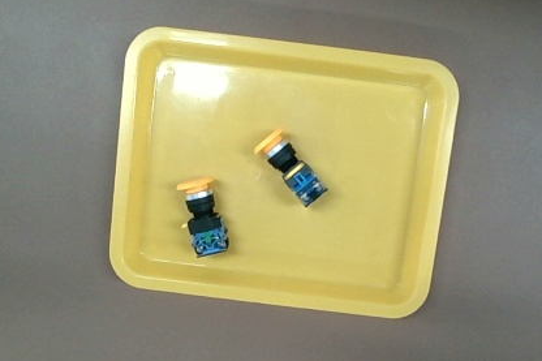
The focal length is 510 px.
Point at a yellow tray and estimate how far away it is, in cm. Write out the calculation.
Position in the image: (386, 108)
Opposite edges: (117, 153), (444, 193)
Span in the image = √((444 - 117)² + (193 - 153)²) = 329 px
Real span ≈ 33.9 cm
Distance from the camera = focal length · real span / span in the image = 510 · 33.9 / 329 = 52.6 cm
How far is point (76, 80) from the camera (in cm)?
52.9
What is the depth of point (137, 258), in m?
0.542
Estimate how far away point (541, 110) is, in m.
0.527
